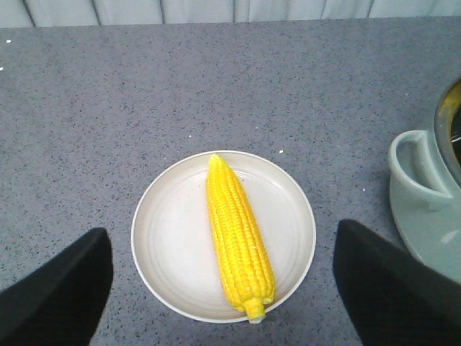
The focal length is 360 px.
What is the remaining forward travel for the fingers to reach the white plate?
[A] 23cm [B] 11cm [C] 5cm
[A] 23cm
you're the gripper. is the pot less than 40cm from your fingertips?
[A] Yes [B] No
[A] Yes
